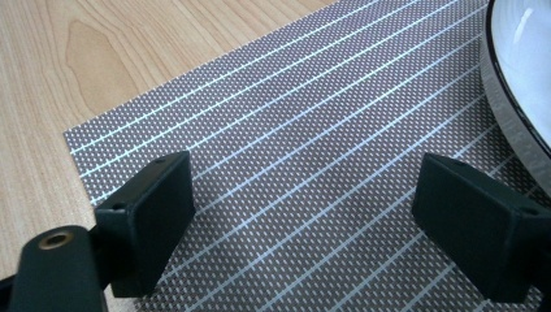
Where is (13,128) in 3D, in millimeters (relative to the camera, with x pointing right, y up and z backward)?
(-111, 12, -119)

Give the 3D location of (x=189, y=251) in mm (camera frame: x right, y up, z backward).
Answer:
(-29, -32, -95)

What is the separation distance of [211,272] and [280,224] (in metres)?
0.028

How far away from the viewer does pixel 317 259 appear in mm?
93

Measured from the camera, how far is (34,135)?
0.385 feet

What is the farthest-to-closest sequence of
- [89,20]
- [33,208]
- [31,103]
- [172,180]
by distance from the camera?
[89,20], [31,103], [33,208], [172,180]

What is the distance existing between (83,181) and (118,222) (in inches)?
2.41

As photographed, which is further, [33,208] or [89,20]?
[89,20]

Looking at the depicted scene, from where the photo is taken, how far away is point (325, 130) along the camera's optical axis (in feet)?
0.384

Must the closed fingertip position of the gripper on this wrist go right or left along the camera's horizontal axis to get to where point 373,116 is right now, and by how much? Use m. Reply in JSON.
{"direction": "right", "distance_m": 0.033}

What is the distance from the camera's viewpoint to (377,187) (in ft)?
0.345

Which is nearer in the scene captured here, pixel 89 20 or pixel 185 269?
pixel 185 269

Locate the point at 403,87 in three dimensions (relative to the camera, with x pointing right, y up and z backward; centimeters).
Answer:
(5.8, 3.1, -12.8)

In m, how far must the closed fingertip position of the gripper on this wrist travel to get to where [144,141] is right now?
0.063

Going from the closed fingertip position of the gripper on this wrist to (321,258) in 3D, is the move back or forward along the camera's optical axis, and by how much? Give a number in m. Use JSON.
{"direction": "back", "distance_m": 0.019}

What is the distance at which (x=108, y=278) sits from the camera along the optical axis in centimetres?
6.4

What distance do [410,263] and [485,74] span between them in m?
0.070

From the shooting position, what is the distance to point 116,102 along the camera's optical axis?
0.411 feet

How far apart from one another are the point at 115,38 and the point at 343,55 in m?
0.117

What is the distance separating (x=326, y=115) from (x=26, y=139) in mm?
126

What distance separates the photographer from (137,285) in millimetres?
65

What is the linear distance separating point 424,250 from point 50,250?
10.3 centimetres

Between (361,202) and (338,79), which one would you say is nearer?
(361,202)

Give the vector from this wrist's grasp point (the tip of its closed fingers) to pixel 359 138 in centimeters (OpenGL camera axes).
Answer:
(2.6, 1.4, -0.3)

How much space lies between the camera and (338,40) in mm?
143

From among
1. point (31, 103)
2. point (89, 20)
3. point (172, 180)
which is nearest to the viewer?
point (172, 180)

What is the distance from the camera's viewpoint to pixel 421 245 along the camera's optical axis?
9.5 cm
